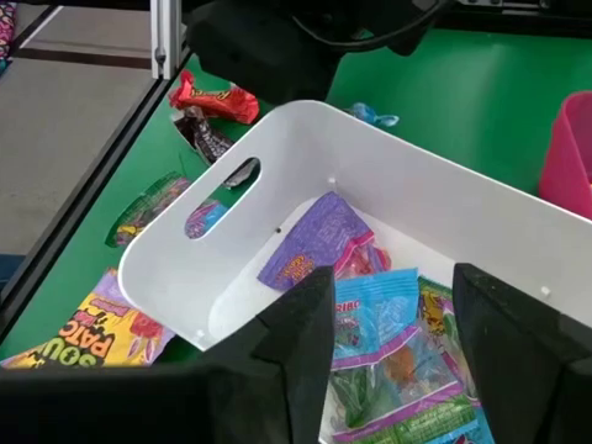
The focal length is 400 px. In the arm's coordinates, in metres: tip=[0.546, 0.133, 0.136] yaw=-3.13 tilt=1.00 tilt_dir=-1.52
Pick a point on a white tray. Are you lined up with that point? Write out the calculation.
White tray: pixel (454, 222)
Spot straight below the gripper: (386, 384)
Offset right in the image ≈ 0.041 m
Offset up in the image ≈ 0.078 m
Image right, in the arm's axes = (cos(yaw), sin(yaw)) = (cos(-3.13), sin(-3.13)) = (-1.000, -0.012)
Image up, in the arm's axes = (-sin(yaw), cos(yaw)) = (0.012, -1.000)
Move = offset right × image right + offset up × image up = 0.041 × (-1.000, -0.012) + 0.078 × (0.012, -1.000) = (-0.040, -0.078) m
Target = tip + move = (0.546, 0.133) + (-0.040, -0.078) = (0.506, 0.055) m
Distance to move = √((-0.040)² + (-0.078)²) = 0.088 m
Lined up (within 0.02 m)? 0.088 ≥ 0.02, so no
